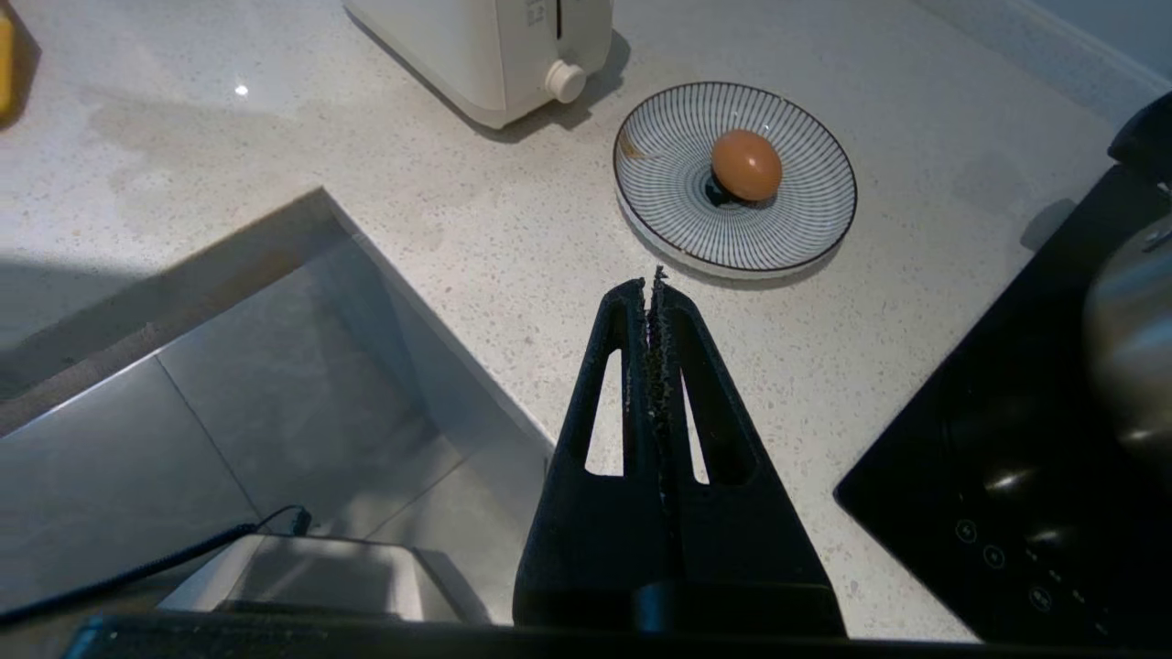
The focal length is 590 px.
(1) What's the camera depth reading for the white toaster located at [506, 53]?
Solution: 0.385 m.
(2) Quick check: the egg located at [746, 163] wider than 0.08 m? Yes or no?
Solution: No.
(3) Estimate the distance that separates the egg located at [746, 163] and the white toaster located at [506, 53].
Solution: 0.178 m.
